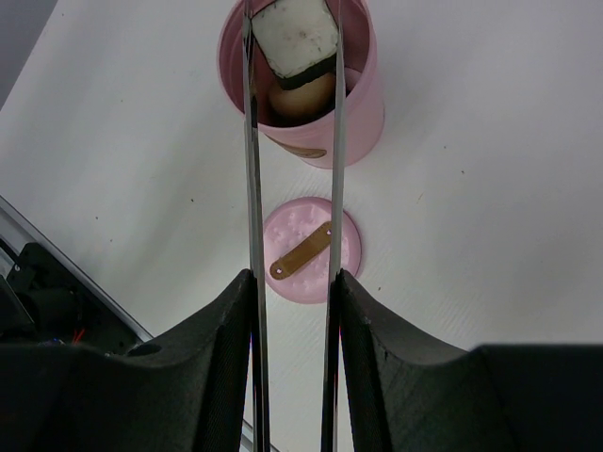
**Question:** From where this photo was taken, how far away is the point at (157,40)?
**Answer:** I'd say 434 millimetres.

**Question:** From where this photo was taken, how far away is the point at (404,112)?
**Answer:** I'd say 361 millimetres.

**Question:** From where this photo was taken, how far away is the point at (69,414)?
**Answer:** I'd say 35 millimetres.

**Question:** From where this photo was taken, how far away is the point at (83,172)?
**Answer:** I'd say 461 millimetres.

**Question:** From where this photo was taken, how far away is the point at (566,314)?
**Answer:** I'd say 323 millimetres.

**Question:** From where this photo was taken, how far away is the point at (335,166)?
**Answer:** I'd say 332 millimetres.

